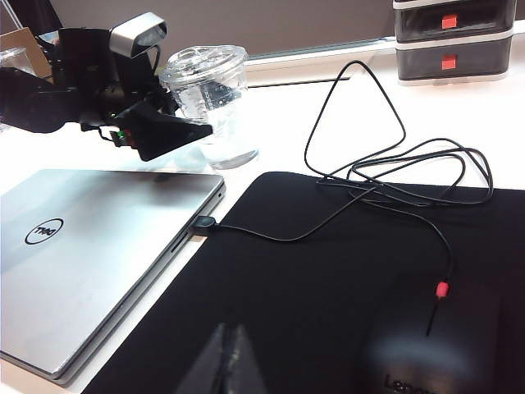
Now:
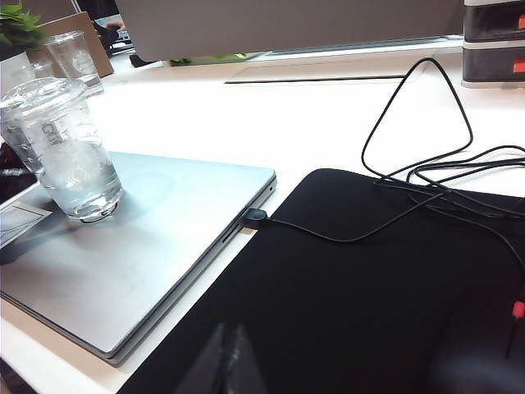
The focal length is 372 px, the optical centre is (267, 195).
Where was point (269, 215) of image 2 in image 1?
[218, 221]
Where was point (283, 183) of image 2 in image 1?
[231, 190]
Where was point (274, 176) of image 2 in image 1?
[222, 182]
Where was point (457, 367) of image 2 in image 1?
[384, 349]
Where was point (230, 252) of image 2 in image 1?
[179, 261]
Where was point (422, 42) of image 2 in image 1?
[363, 44]
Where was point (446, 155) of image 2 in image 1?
[382, 151]
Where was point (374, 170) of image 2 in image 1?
[317, 170]
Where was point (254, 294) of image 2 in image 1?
[202, 300]
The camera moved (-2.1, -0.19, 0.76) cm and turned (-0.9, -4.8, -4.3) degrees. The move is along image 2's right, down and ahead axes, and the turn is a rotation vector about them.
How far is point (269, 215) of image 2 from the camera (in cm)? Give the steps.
In image 1: (218, 221)
Lens distortion: small
With the camera's turn undone = (218, 221) rotated by (0.9, 4.8, 4.3) degrees = (248, 212)
Shift in x = 248 - 269 = -21 px
Pixels from centre = 248 - 267 = -19 px
Depth = (focal length × move right - pixels from centre × move ahead) / shift = (372 × (-2.1) - (-19) × 0.76) / (-21) = (-781.2 - (-14.44)) / (-21) = -766.76 / (-21) = 36.5 cm
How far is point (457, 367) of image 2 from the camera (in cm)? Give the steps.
In image 1: (384, 349)
Lens distortion: small
With the camera's turn undone = (384, 349) rotated by (0.9, 4.8, 4.3) degrees = (406, 356)
Shift in x = 406 - 457 = -51 px
Pixels from centre = 406 - 267 = 139 px
Depth = (focal length × move right - pixels from centre × move ahead) / shift = (372 × (-2.1) - 139 × 0.76) / (-51) = (-781.2 - 105.64) / (-51) = -886.84 / (-51) = 17.4 cm
